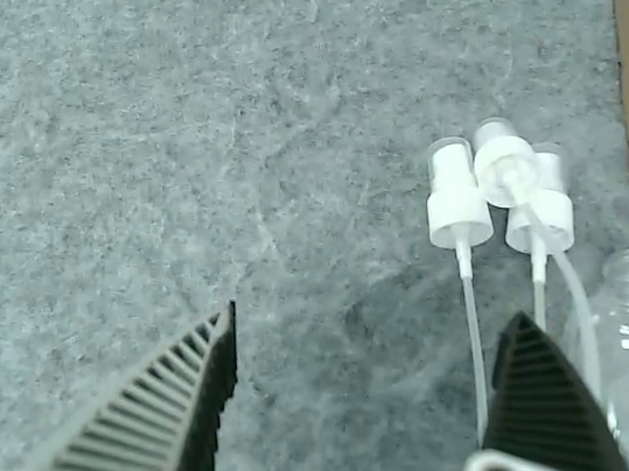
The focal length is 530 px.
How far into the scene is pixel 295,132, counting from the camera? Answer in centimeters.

~21.0 centimeters.

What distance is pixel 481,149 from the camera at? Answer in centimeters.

~19.0 centimeters.

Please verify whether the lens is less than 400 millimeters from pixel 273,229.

Yes.

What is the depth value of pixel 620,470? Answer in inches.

~3.1 inches.

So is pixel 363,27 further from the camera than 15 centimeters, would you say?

Yes.

